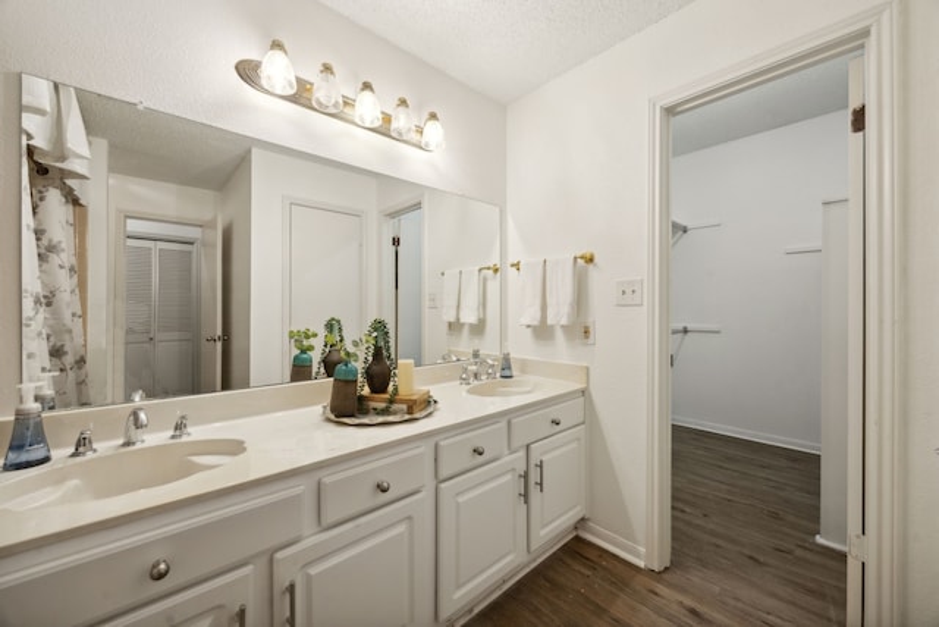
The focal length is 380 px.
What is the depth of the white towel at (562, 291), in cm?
194.2
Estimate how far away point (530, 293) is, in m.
2.08
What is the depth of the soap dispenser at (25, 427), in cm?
88.6
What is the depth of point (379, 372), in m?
1.44
